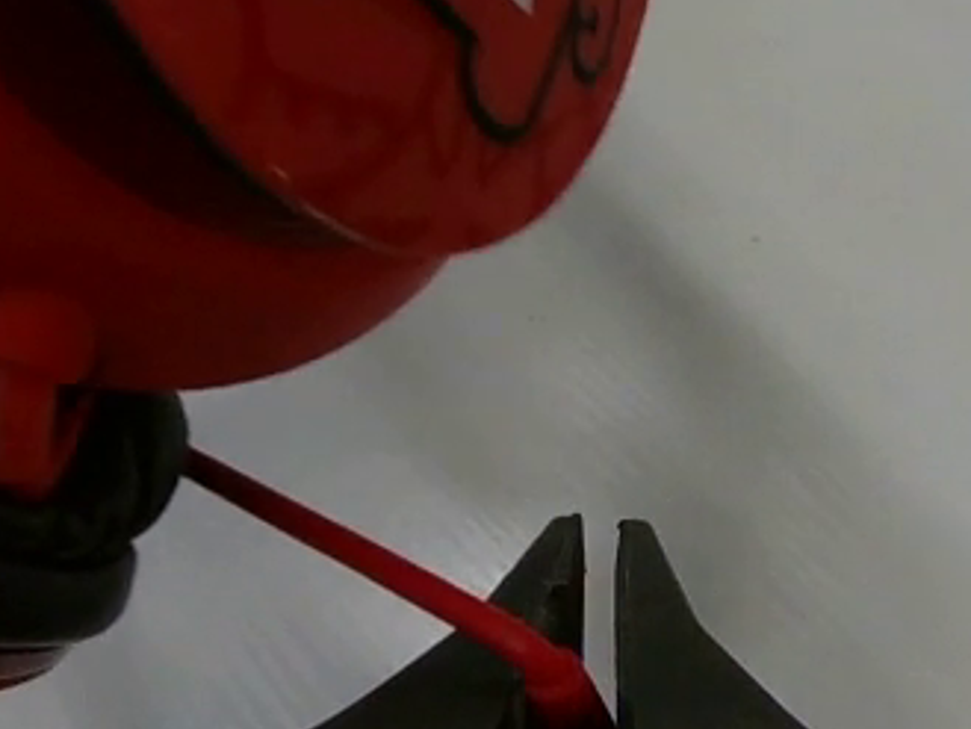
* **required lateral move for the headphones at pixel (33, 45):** left
